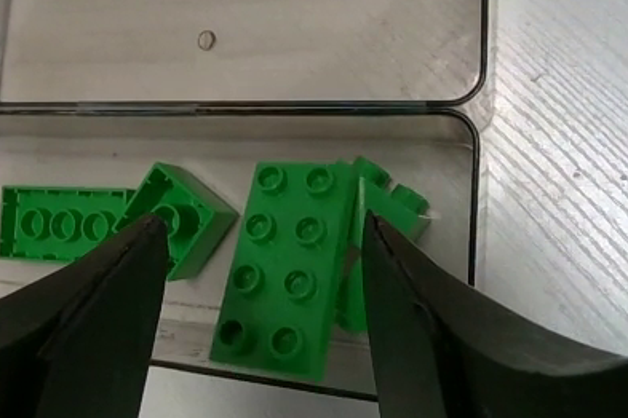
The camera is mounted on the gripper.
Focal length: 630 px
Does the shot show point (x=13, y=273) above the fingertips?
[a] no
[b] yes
a
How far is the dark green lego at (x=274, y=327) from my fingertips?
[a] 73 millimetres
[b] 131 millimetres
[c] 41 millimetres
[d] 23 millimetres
c
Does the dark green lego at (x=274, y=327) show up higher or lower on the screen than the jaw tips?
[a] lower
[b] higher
a
